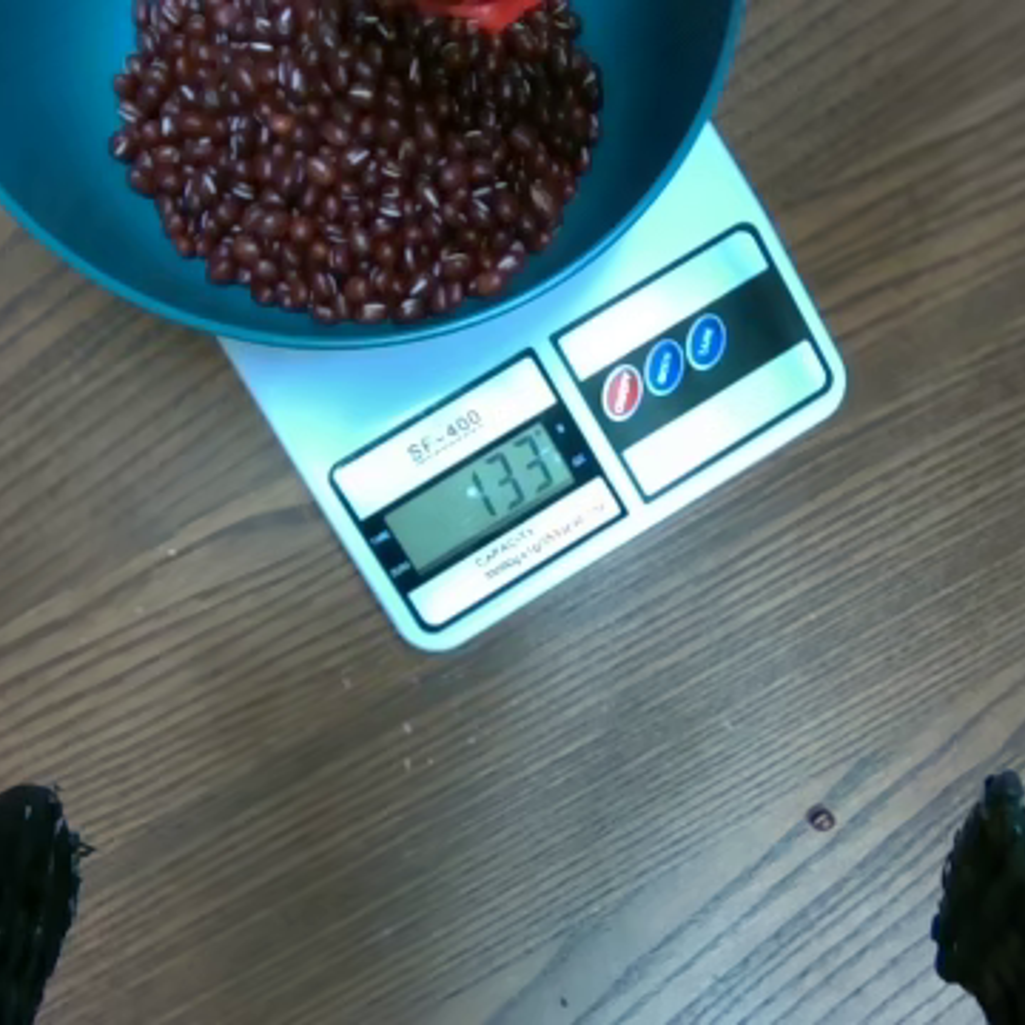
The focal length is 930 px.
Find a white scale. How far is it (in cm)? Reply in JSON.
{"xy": [502, 442], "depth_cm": 26.3}
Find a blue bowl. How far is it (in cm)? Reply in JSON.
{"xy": [15, 58], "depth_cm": 20.5}
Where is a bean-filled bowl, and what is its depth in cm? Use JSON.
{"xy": [331, 172], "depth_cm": 22.0}
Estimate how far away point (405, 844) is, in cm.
27.9
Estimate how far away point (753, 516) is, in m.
0.288
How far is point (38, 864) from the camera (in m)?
0.089
